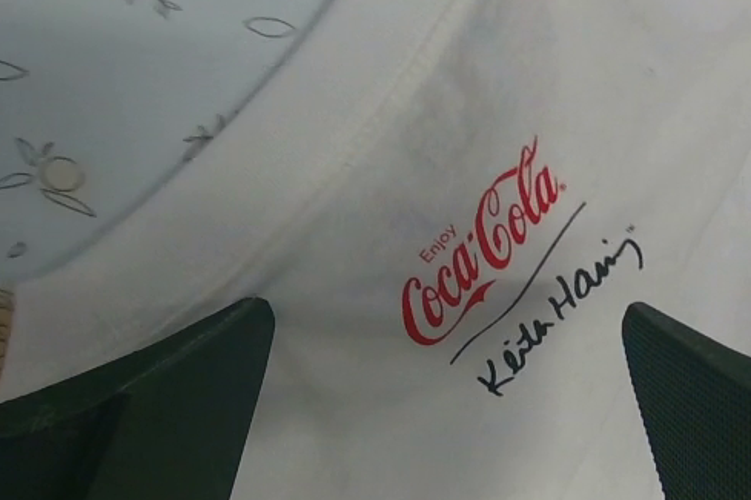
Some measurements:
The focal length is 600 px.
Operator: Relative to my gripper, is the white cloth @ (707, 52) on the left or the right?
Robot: Confirmed: right.
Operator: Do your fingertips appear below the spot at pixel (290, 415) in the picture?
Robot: No.
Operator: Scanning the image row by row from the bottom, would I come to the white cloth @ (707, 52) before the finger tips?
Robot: No.
